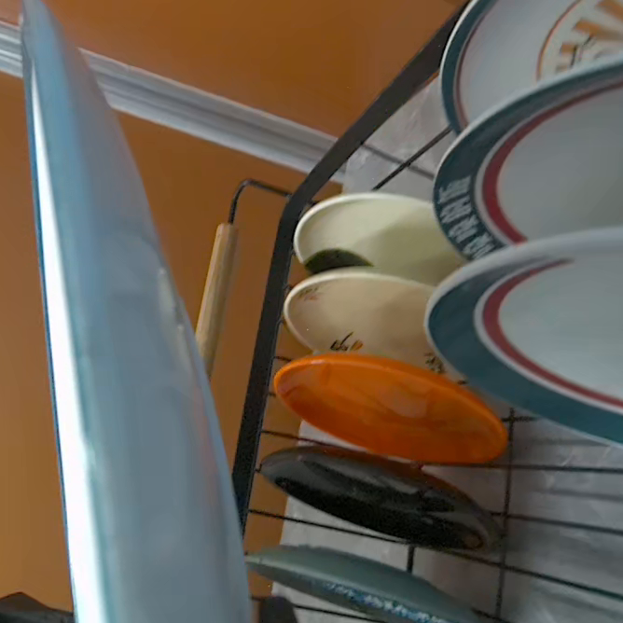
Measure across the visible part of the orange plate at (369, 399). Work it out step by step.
Physical size ≈ 14.5 cm
Edges: (275, 376), (507, 439)
Apparent size = sqrt((507 - 275)^2 + (439 - 376)^2) = 240 px
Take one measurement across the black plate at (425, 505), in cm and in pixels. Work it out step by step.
Physical size ≈ 14.3 cm
Edges: (269, 457), (500, 534)
Apparent size = sqrt((500 - 269)^2 + (534 - 457)^2) = 243 px
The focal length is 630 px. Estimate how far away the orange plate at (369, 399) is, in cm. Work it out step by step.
Distance from the camera = focal length * physical size / apparent size = 630 * 14.5 / 240 = 38.1 cm
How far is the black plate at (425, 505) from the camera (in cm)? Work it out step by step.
Distance from the camera = focal length * physical size / apparent size = 630 * 14.3 / 243 = 37.1 cm
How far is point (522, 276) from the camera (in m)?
0.195
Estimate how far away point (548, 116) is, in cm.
19.2
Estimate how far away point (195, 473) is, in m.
0.078
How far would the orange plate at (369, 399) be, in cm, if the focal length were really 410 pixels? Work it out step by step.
Distance from the camera = focal length * physical size / apparent size = 410 * 14.5 / 240 = 24.8 cm
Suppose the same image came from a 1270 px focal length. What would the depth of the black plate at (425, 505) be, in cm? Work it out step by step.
Distance from the camera = focal length * physical size / apparent size = 1270 * 14.3 / 243 = 74.7 cm
